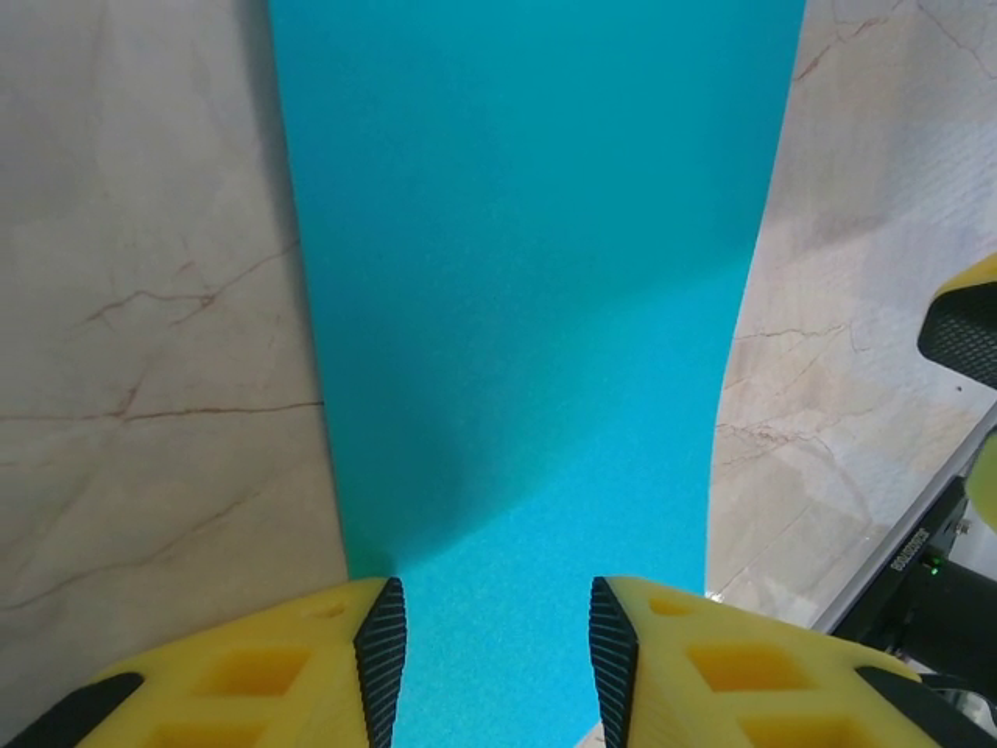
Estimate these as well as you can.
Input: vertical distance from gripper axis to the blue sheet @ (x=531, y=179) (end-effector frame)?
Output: 5.9 cm up
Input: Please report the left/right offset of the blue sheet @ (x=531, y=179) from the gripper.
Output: 0.5 cm to the right
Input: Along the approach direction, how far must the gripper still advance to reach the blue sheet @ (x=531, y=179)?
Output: around 2.1 cm
